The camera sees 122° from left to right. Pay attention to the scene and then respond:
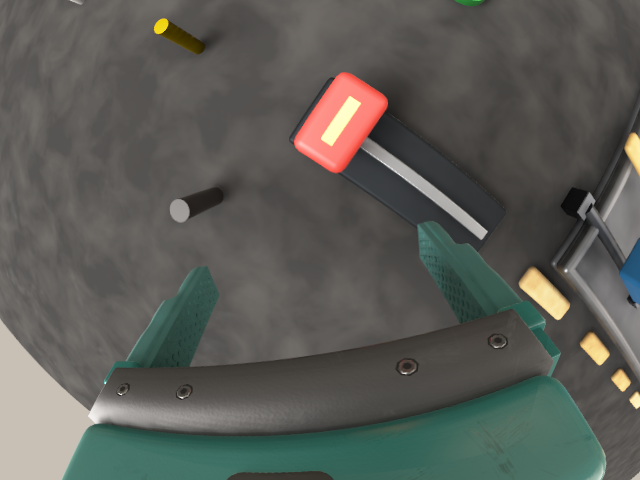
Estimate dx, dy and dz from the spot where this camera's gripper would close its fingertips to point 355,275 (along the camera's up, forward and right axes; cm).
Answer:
(-1.4, 5.8, 2.9)

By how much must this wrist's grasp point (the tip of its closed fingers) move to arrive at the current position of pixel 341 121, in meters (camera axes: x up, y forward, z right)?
(0.065, -0.024, 0.014)

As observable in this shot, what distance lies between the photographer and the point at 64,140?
0.197 metres

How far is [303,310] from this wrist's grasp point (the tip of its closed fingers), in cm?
8.2

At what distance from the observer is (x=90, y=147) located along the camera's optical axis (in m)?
0.197

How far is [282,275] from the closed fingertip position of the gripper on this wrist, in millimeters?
68

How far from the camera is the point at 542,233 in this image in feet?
0.615

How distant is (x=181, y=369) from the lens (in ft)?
0.216

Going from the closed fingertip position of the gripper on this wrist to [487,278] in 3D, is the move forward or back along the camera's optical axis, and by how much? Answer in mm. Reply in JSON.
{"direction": "back", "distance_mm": 61}

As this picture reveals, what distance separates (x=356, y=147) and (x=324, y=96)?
0.093 ft

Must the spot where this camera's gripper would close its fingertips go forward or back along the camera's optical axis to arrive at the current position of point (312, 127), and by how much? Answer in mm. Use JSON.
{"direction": "back", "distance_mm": 22}

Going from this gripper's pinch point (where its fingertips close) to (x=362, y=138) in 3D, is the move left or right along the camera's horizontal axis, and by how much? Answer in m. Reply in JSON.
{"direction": "right", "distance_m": 0.023}

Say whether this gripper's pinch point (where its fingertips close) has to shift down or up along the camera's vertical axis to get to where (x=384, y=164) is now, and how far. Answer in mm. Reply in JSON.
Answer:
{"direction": "up", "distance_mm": 57}

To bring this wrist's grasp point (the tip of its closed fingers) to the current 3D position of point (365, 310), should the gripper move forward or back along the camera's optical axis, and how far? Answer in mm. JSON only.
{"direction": "forward", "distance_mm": 65}

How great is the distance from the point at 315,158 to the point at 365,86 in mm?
41

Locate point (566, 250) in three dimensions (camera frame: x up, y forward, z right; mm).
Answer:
(-8, 178, 192)

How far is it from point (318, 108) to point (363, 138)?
2.5 cm

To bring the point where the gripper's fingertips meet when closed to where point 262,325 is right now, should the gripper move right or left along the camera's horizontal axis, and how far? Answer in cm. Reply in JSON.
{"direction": "left", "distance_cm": 4.2}

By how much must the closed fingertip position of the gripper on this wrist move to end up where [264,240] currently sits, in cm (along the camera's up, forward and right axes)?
(1.1, 5.6, -3.5)

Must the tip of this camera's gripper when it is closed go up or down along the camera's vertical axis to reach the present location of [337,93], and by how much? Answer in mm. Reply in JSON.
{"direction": "up", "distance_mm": 78}
